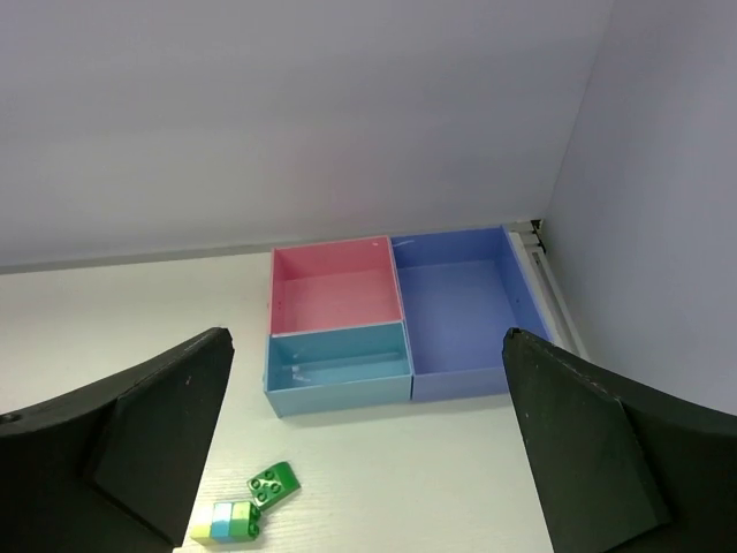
<question>How much distance lies between the light blue tray @ (337, 366) and the green brick @ (272, 484), point to point (mm)? Roughly is fine. Leave out the unit.</question>
<answer>163</answer>
<question>If you measured from the camera, would the light blue tray @ (337, 366) or the green brick @ (272, 484) be closer?</question>
<answer>green brick</answer>
<question>does the camera sit more than 1300 mm from the surface at (372, 407)</question>
<answer>no</answer>
<question>Measured from the camera, is the surface at (469, 262) farther than the surface at (400, 38)?</question>
<answer>yes</answer>
<question>Please estimate how far the surface at (469, 262) lies from the surface at (442, 533). Answer in mm. Roughly is fine. Leave out the unit.</question>
<answer>377</answer>
<question>the depth at the surface at (384, 88) (mm)? Roughly is fine. Leave out the unit.</question>
<answer>582</answer>
<question>How far does the surface at (442, 533) lie from the point of view of this shot (mm)? Roughly is fine. Leave out the unit.</question>
<answer>462</answer>
